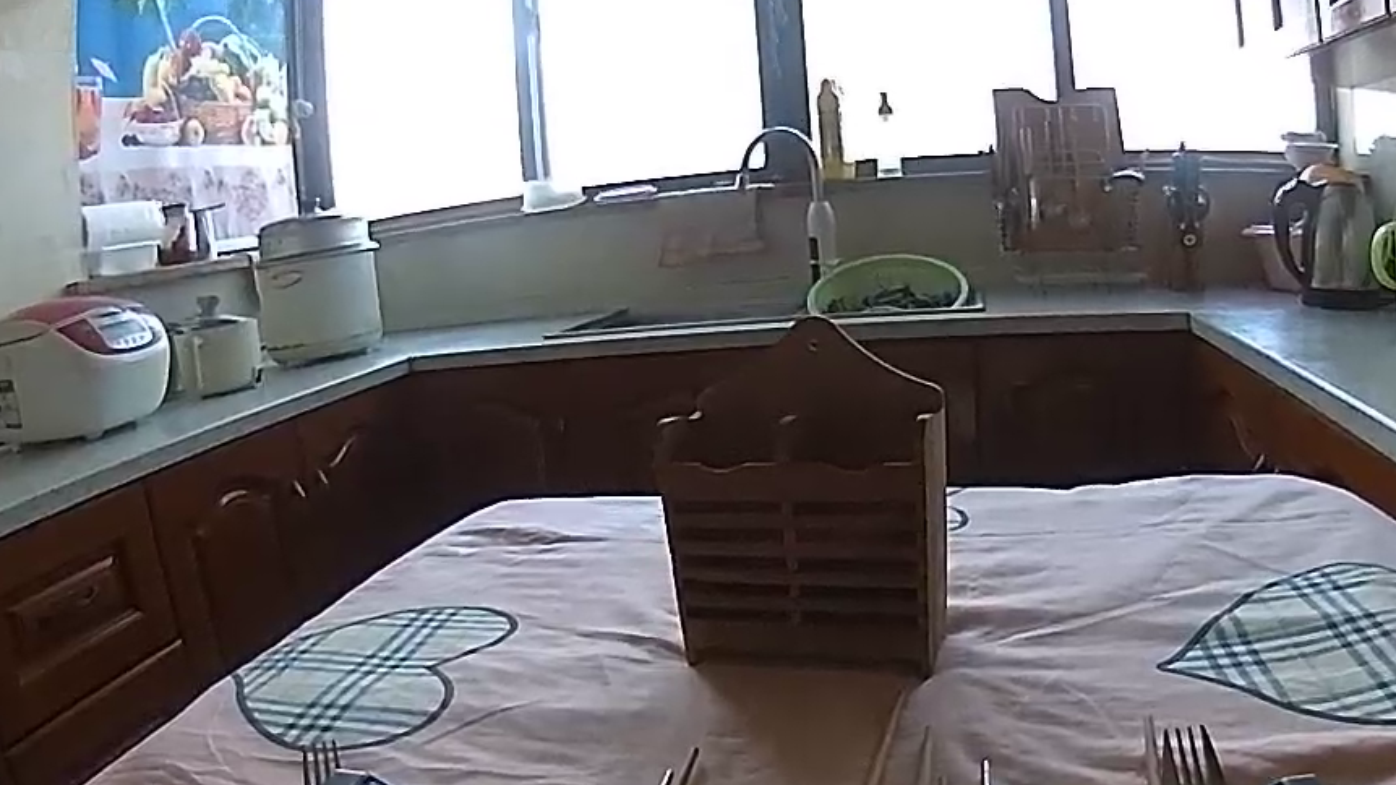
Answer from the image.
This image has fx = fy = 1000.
1. To move the kettle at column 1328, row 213 closer to the middle of the picture, which way would it have to go, right or left?
left
2. If a hand at the photo's centre reaches for the kettle, does it go right or left?
right
